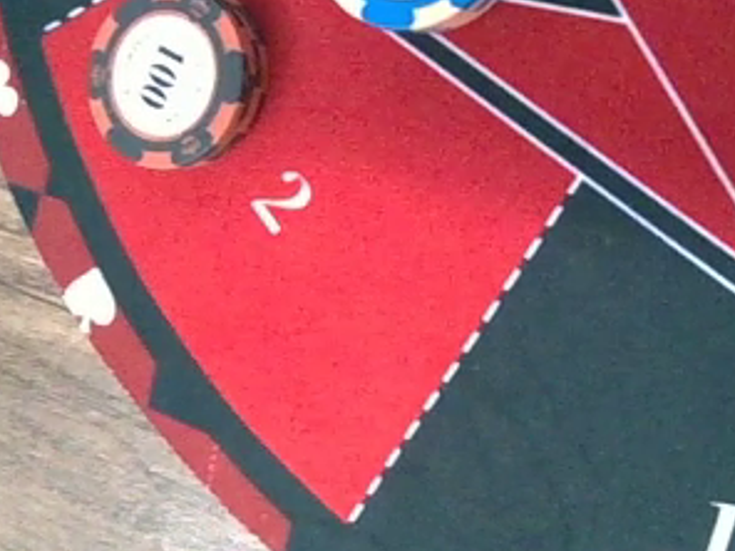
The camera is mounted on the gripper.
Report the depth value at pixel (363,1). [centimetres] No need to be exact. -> 18
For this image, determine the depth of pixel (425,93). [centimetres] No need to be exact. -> 20
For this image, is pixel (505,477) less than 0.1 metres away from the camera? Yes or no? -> no
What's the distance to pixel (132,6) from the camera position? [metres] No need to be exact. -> 0.21
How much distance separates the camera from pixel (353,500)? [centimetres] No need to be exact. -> 21
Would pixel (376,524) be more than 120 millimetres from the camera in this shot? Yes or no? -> yes
